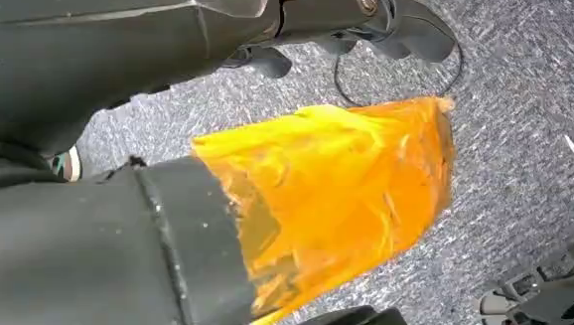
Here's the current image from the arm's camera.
### What depth would a depth sensor at the camera report for the spot at (230, 82)? Roughly is fine.
101 centimetres

### Looking at this photo, what's the depth of the spot at (502, 53)? Roughly is fine.
59 centimetres

### Any idea how far the spot at (502, 273) is from the spot at (516, 99)? Roughly is fine.
25 centimetres

### What is the true 3D distance from the spot at (514, 162) to the spot at (230, 82)? Roughly is fine.
66 centimetres

### depth from camera for the spot at (552, 114)
Roughly is fine.
53 centimetres

